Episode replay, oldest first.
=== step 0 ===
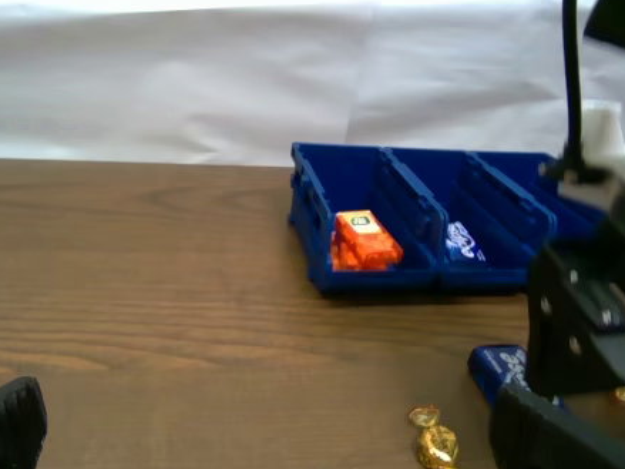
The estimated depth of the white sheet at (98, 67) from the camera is 50.8 centimeters.
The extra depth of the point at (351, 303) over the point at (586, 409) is 6.3 centimeters.
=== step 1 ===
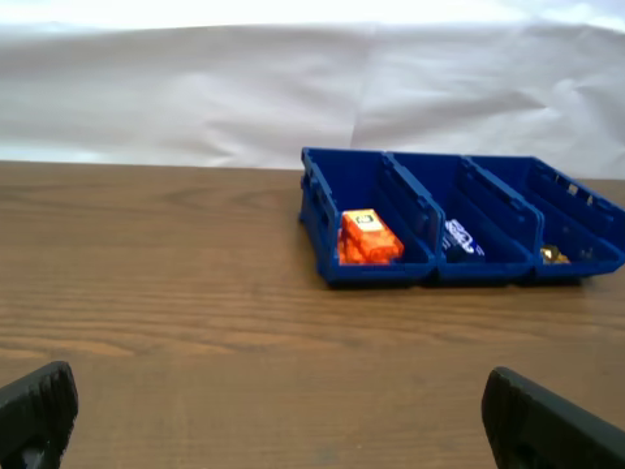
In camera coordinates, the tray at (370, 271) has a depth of 39.0 centimeters.
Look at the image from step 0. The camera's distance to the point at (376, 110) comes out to 60.7 centimeters.
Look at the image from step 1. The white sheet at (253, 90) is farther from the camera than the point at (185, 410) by 27.7 centimeters.
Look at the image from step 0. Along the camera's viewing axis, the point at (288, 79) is 56.0 centimeters out.
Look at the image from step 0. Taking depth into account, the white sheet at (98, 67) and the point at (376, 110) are 34.3 centimeters apart.
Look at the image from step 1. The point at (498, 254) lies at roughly 44.9 centimeters from the camera.
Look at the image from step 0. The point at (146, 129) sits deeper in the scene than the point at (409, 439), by 26.2 centimeters.
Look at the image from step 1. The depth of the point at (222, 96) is 54.5 centimeters.
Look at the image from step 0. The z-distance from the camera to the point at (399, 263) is 43.0 centimeters.
